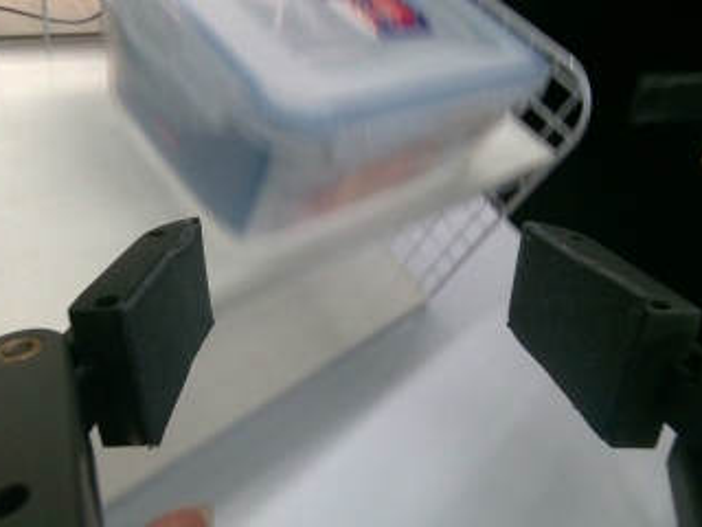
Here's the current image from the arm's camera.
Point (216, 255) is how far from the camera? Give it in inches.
About 7 in
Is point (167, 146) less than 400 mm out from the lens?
Yes
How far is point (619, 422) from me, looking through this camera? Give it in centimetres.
About 8 cm
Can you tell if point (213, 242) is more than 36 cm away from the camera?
No
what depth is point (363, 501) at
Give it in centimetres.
About 34 cm
